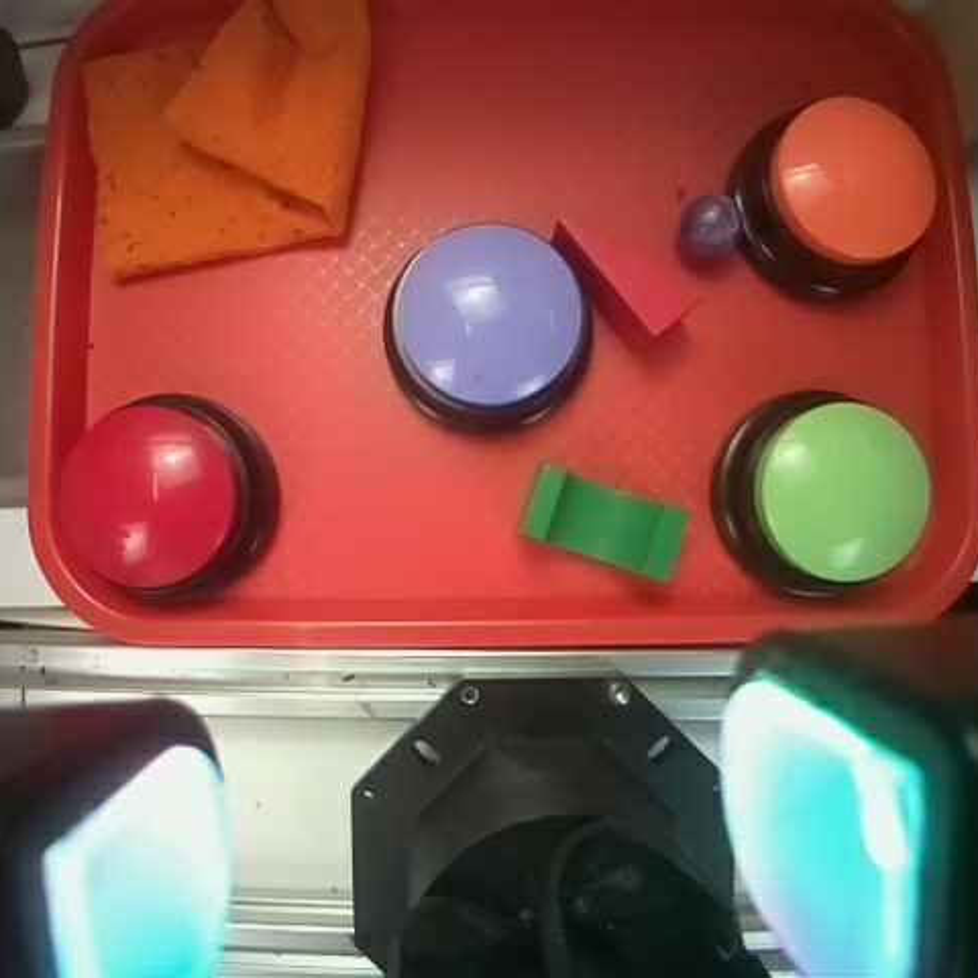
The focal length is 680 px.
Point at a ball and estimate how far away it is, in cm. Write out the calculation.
Pixel: (708, 229)
Endpoints: (711, 196), (711, 259)
Apparent size = 259 - 196 = 63 px
Real size ~ 2.5 cm
Distance = focal length * real size / apparent size = 680 * 2.5 / 63 = 27.0 cm
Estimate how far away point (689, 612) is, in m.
0.286
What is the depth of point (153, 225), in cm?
30.1
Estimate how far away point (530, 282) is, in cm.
26.8
